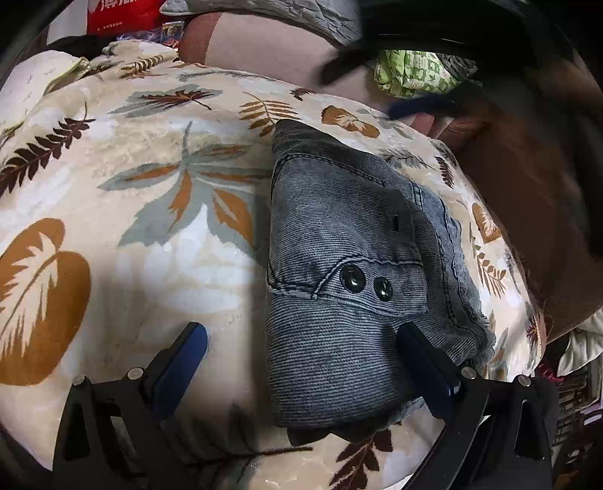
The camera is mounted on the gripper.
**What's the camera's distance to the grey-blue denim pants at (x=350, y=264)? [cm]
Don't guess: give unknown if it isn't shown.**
11.5 centimeters

